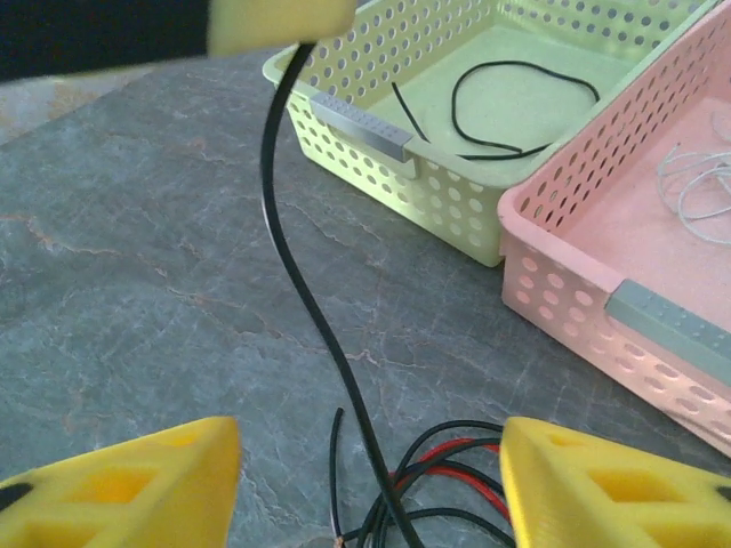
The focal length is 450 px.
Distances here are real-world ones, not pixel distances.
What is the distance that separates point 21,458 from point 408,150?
275 millimetres

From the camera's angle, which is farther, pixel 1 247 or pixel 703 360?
pixel 1 247

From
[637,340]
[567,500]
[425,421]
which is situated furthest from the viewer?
[425,421]

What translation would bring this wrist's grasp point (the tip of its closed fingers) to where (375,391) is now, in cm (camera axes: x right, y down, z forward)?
(0.2, 3.2, 15.4)

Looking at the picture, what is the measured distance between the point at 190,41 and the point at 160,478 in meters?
0.07

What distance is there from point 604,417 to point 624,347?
0.04 metres

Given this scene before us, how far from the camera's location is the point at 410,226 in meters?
0.32

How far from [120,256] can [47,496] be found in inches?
12.25

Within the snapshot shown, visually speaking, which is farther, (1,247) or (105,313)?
(1,247)

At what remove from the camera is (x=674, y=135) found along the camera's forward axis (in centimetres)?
33.4

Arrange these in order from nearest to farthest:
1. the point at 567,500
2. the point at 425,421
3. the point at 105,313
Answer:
the point at 567,500
the point at 425,421
the point at 105,313

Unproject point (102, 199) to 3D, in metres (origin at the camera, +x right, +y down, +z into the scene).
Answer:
(-0.229, -0.061, 0.378)

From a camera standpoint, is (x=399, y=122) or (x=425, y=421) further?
(x=399, y=122)

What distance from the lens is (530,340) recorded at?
0.25 metres

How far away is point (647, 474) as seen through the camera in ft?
0.23

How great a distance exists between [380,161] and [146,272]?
187 millimetres

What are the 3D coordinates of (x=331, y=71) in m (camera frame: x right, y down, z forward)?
(-0.030, -0.158, 0.353)

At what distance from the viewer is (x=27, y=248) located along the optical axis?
352mm

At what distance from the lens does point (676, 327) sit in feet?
0.52

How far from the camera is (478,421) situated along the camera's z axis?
22.8cm

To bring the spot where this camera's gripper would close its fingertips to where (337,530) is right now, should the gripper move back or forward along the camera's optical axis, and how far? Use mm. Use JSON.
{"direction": "forward", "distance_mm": 114}

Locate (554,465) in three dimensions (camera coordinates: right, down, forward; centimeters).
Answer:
(2.9, 3.1, 7.0)

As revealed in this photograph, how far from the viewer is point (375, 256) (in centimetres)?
30.5

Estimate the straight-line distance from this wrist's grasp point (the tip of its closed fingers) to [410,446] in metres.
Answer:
0.15

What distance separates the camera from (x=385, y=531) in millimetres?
202

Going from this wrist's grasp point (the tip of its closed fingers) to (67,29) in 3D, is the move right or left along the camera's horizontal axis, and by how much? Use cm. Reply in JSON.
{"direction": "left", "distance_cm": 4.1}

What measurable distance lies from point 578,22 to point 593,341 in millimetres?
332
